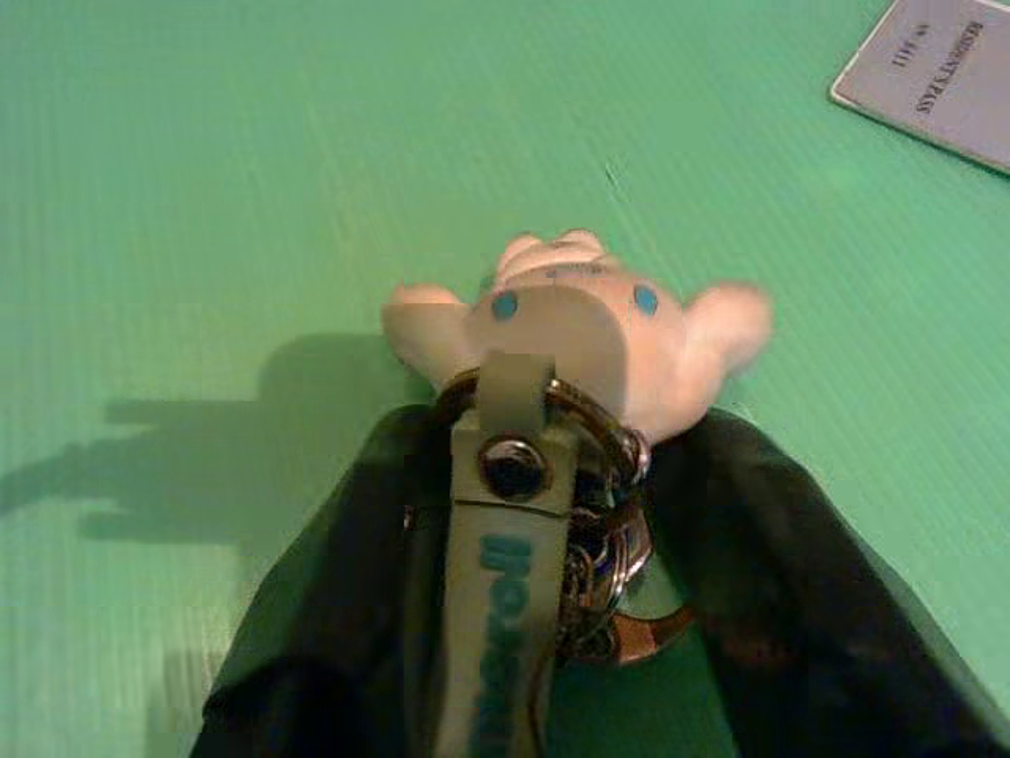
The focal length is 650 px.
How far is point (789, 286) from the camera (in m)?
0.111
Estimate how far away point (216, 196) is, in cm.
12.1
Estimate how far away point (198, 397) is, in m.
0.104
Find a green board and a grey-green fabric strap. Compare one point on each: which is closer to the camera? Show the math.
Green board: at (229, 172), depth: about 12.4 cm
Grey-green fabric strap: at (507, 545), depth: about 8.3 cm
Depths: 8.3 < 12.4
Closer to the camera: grey-green fabric strap
